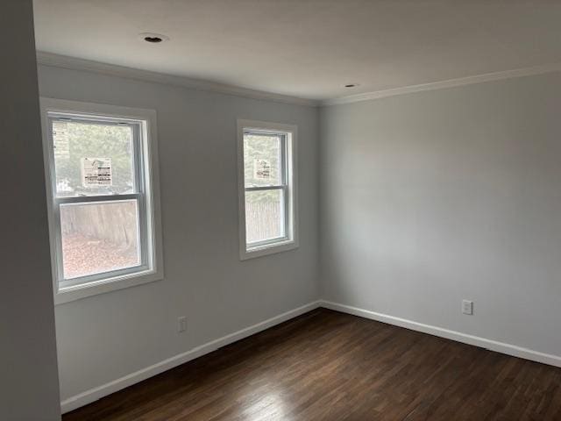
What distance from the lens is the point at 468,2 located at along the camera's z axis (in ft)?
6.34

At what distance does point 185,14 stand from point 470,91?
2770 millimetres

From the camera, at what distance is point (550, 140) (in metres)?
3.32

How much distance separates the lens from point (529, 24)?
229cm

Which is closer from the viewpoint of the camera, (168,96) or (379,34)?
(379,34)

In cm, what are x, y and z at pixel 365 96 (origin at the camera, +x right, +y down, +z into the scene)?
(92, -123, 437)

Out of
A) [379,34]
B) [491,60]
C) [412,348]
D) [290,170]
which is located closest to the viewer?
[379,34]

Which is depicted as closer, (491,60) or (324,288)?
(491,60)

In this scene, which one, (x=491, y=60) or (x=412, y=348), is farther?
(x=412, y=348)

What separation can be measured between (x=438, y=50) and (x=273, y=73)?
1.26m

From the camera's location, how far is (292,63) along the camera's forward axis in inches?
118

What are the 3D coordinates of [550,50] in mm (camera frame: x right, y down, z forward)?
(1891, -1119, 2844)

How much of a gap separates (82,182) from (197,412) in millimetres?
1834

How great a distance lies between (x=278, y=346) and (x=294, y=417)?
3.82 ft

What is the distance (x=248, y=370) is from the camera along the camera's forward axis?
345cm

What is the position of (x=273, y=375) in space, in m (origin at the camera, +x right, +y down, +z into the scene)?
(-0.05, 1.36, 3.36)

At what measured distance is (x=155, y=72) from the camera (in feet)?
10.5

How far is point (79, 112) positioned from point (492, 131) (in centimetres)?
337

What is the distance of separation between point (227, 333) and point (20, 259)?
107 inches

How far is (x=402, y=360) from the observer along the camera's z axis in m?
3.56

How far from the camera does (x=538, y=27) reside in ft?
7.68

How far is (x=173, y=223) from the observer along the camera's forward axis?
11.3ft

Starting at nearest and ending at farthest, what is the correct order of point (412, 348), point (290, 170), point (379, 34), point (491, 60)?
1. point (379, 34)
2. point (491, 60)
3. point (412, 348)
4. point (290, 170)
